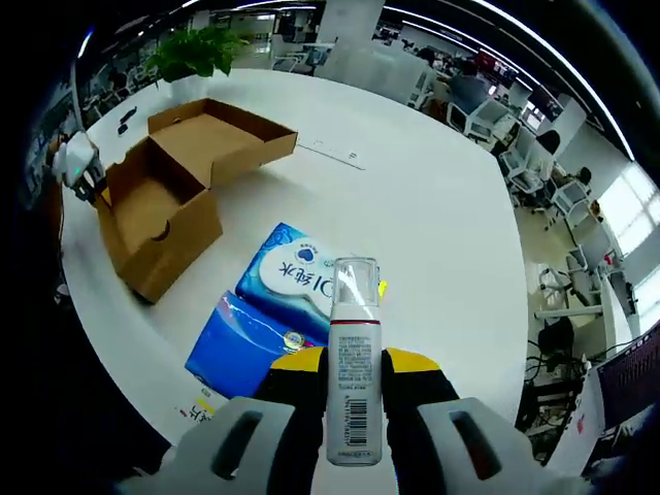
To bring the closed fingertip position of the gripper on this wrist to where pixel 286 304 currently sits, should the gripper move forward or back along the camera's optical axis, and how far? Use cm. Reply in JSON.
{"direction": "forward", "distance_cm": 7.6}

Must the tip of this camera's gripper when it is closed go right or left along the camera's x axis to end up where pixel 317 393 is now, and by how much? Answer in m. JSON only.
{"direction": "left", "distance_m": 0.022}

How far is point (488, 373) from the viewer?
0.256 metres

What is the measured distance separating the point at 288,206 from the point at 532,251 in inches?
109.83

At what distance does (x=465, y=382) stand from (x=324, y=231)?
32.2 centimetres

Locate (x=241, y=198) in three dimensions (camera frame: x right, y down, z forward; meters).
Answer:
(-0.176, -0.089, 0.331)

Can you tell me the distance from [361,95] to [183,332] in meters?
0.940

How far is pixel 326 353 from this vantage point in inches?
4.07

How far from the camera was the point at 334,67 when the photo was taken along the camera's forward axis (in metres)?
0.767

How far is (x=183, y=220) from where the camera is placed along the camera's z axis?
0.202m

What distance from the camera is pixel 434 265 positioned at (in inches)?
13.48

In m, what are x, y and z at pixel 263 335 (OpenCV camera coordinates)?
(-0.077, 0.079, 0.182)

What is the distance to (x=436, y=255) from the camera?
0.355 meters

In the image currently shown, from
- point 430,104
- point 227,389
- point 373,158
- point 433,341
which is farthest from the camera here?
point 430,104

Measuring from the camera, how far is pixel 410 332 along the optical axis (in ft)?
0.901

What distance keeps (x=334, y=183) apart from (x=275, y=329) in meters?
0.290

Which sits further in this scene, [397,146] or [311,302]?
[397,146]

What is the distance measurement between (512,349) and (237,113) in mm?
682

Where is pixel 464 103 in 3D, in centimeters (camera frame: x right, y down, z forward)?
(124.8, -155.1, 163.6)

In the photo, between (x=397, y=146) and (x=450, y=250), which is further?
(x=397, y=146)

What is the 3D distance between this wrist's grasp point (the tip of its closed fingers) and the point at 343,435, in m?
0.062

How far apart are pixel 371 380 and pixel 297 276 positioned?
0.139 meters

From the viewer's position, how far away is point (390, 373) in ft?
0.267

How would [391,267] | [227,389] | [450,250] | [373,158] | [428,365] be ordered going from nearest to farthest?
[428,365] < [227,389] < [391,267] < [450,250] < [373,158]

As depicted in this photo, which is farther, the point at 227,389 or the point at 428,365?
the point at 227,389

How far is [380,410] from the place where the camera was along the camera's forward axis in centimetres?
8.4

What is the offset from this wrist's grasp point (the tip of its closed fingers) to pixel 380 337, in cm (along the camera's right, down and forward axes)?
(0.6, -1.2, -2.5)
